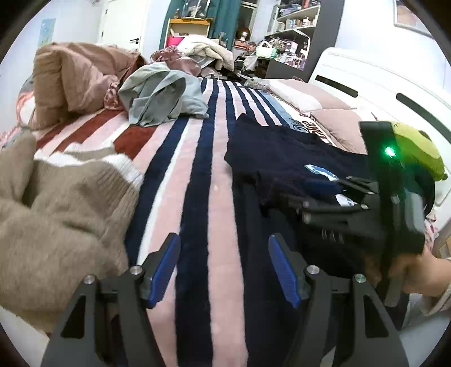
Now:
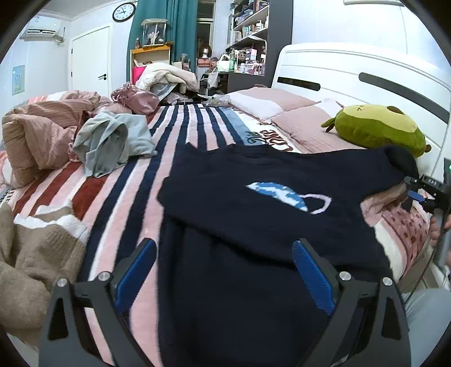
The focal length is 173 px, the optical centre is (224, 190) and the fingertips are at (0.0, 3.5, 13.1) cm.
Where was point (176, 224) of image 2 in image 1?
[253, 185]
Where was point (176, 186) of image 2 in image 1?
[242, 150]
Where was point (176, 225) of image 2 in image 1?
[254, 186]
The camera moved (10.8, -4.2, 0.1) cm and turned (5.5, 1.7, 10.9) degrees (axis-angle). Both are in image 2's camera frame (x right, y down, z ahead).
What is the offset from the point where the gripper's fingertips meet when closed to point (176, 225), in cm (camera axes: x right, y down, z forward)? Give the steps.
Same point in image 1: (254, 186)
Lens distortion: small
Without the rotation = (254, 186) rotated by (-5.5, -1.7, -10.9) degrees = (249, 197)
Parallax in x = 249 - 176 = 73 px
Pixels from centre = 249 - 224 = 25 px
Depth = (focal length * move right - pixels from centre * move ahead) / parallax = (173 * 10.8 - 25 * 0.1) / 73 = (1868.4 - 2.5) / 73 = 1865.9 / 73 = 25.6 cm
Right of the camera ≈ -7.4 cm
Down from the camera ≈ 5.4 cm
From the fingertips = (right, down, depth) - fingertips = (-7.4, 5.4, 25.6) - (0.0, 3.5, 13.1) = (-7.4, 1.9, 12.5) cm
Would closing now pinch that exact spot? no
